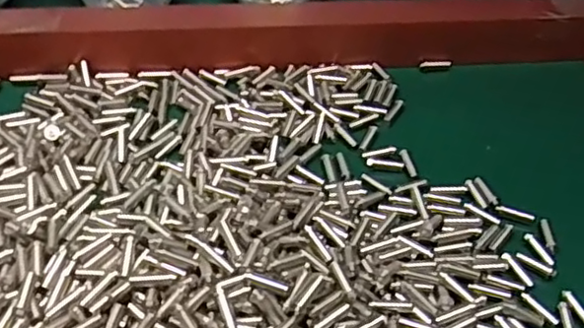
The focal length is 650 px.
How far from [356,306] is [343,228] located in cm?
5.0

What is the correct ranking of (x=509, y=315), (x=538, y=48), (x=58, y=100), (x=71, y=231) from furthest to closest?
(x=538, y=48), (x=58, y=100), (x=71, y=231), (x=509, y=315)

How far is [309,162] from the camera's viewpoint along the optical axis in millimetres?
381

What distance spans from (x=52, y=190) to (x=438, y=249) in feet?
0.678

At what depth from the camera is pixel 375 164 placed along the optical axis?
37.5 centimetres

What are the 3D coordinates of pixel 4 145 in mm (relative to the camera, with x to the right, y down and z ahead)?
(-167, -11, 380)

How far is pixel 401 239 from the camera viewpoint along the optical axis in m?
0.336

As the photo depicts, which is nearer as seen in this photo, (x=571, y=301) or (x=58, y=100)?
(x=571, y=301)

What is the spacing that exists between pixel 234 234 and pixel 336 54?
172mm

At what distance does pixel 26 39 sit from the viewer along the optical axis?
16.15 inches

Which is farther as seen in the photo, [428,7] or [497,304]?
[428,7]

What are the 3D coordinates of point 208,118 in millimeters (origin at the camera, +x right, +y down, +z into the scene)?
(-51, -28, 395)

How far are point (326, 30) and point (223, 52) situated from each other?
69mm

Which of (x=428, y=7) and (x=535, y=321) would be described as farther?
(x=428, y=7)

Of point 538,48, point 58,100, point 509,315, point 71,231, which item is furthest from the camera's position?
point 538,48

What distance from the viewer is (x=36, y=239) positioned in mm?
327

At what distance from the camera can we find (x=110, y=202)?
0.351 metres

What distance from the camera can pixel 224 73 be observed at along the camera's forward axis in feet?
1.400

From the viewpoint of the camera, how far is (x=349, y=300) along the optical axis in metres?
0.302

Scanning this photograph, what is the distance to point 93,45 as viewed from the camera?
42.2cm

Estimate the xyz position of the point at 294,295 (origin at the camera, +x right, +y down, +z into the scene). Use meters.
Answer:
(0.001, 0.060, 0.299)

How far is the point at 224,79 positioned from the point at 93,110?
84 mm

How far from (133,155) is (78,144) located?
1.33 inches
